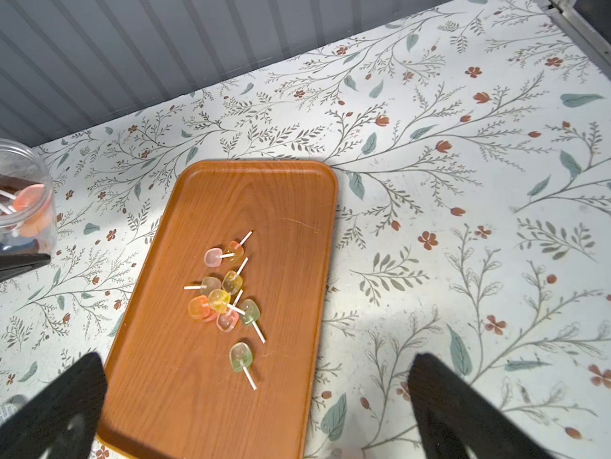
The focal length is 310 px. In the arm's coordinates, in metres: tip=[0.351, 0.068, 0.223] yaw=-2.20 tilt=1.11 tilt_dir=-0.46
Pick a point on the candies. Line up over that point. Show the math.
Candies: at (28, 200)
Spot straight below the gripper: (342, 410)
Offset right in the picture ≈ -0.154 m
Offset up in the picture ≈ 0.093 m
Picture right, in the arm's axes = (cos(yaw), sin(yaw)) = (cos(-2.20), sin(-2.20)) = (-0.589, -0.808)
Picture up, in the arm's axes = (-sin(yaw), cos(yaw)) = (0.808, -0.589)
Move = offset right × picture right + offset up × picture up = -0.154 × (-0.589, -0.808) + 0.093 × (0.808, -0.589) = (0.166, 0.070) m
Goal = tip + move = (0.351, 0.068) + (0.166, 0.070) = (0.517, 0.138) m
Distance to move = √(0.166² + 0.070²) = 0.180 m
Lined up already (within 0.02 m)? 0.180 ≥ 0.02, so no
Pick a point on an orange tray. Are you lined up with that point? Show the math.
Orange tray: at (265, 168)
Spot straight below the gripper: (342, 410)
Offset right in the picture ≈ -0.063 m
Offset up in the picture ≈ 0.244 m
Picture right, in the arm's axes = (cos(yaw), sin(yaw)) = (cos(-2.20), sin(-2.20)) = (-0.589, -0.808)
Picture up, in the arm's axes = (-sin(yaw), cos(yaw)) = (0.808, -0.589)
Move = offset right × picture right + offset up × picture up = -0.063 × (-0.589, -0.808) + 0.244 × (0.808, -0.589) = (0.234, -0.093) m
Goal = tip + move = (0.351, 0.068) + (0.234, -0.093) = (0.585, -0.025) m
Distance to move = √(0.234² + (-0.093)²) = 0.252 m
Lined up (within 0.02 m)? 0.252 ≥ 0.02, so no
